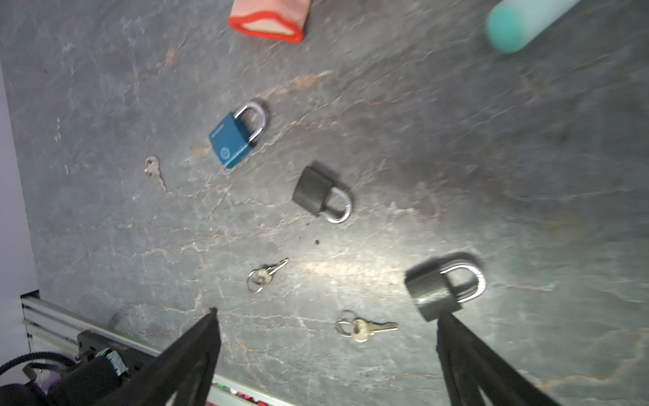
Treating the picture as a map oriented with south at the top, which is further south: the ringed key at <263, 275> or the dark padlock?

the dark padlock

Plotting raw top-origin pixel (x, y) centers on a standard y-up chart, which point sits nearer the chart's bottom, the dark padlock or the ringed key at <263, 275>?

the dark padlock

